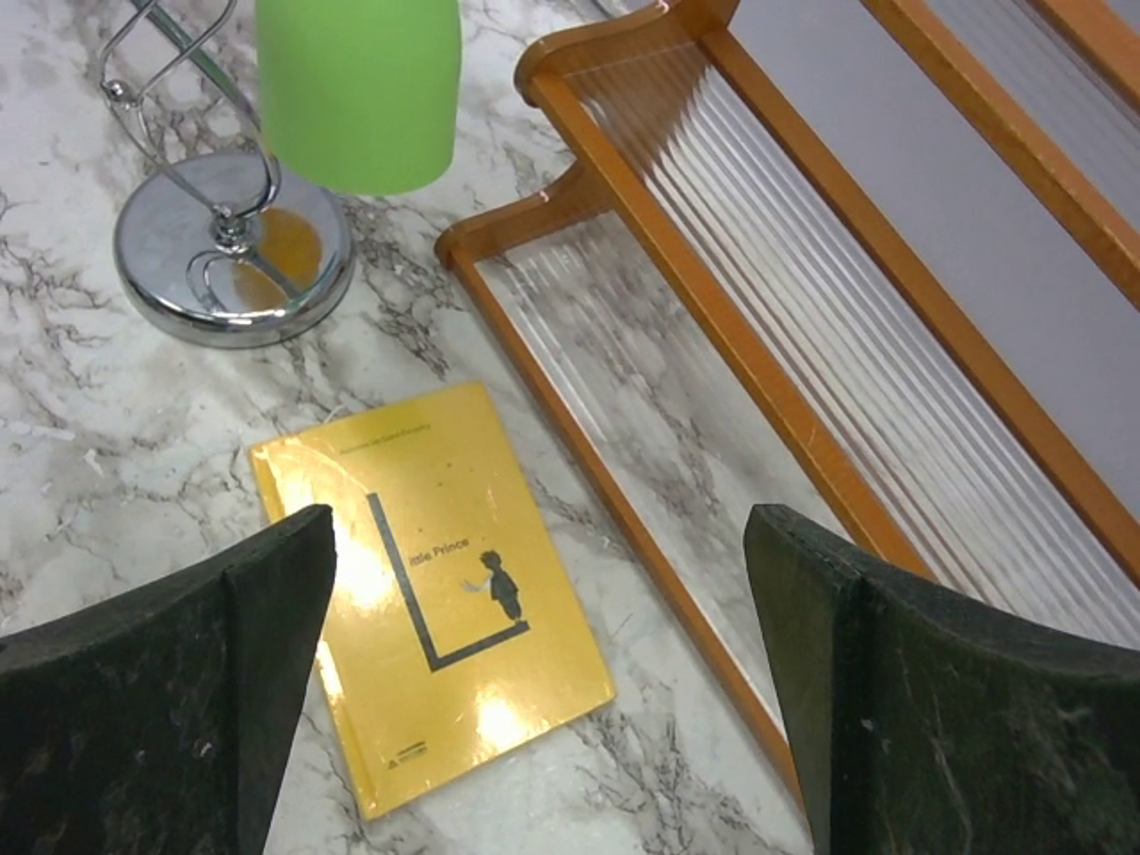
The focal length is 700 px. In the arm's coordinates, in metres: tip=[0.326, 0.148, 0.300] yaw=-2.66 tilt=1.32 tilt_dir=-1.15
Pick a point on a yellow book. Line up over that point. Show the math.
Yellow book: at (456, 651)
Going straight down, the gripper lands at: (443, 663)
Offset right in the picture ≈ 0.007 m
Offset up in the picture ≈ 0.007 m
Picture right, in the arm's axes = (cos(yaw), sin(yaw)) = (cos(-2.66), sin(-2.66)) = (-0.886, -0.463)
Picture up, in the arm's axes = (-sin(yaw), cos(yaw)) = (0.463, -0.886)
Move = offset right · picture right + offset up · picture up = 0.007 · (-0.886, -0.463) + 0.007 · (0.463, -0.886) = (-0.003, -0.009) m
New position = tip + move = (0.326, 0.148) + (-0.003, -0.009) = (0.323, 0.139) m
Distance to move = √((-0.003)² + (-0.009)²) = 0.009 m
Lined up before moving (within 0.02 m)? 0.009 < 0.02, so yes
